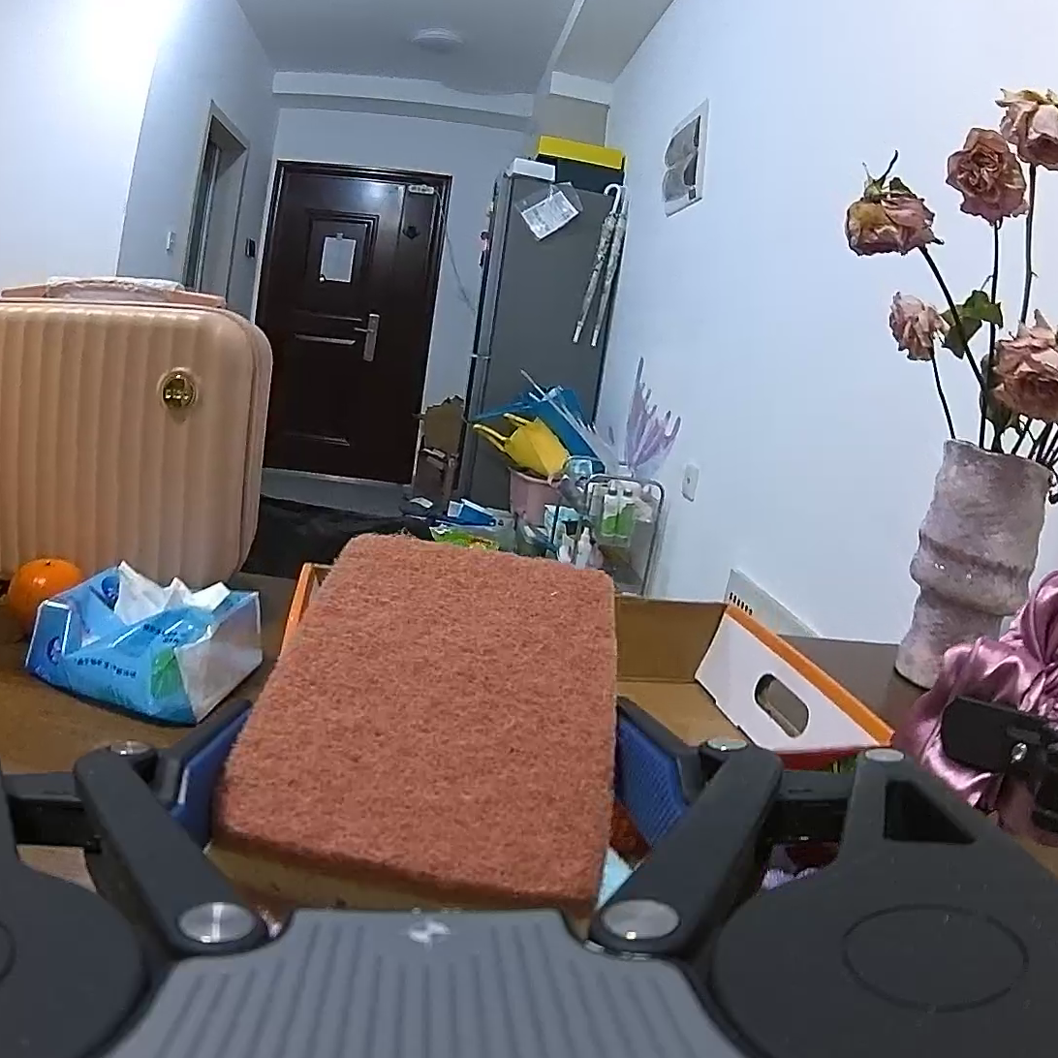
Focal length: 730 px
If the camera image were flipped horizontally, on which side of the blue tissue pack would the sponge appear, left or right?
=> left
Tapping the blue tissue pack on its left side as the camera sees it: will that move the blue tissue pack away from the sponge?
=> no
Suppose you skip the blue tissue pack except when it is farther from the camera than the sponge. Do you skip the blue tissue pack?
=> no
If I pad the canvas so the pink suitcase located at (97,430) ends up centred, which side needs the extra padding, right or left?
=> left
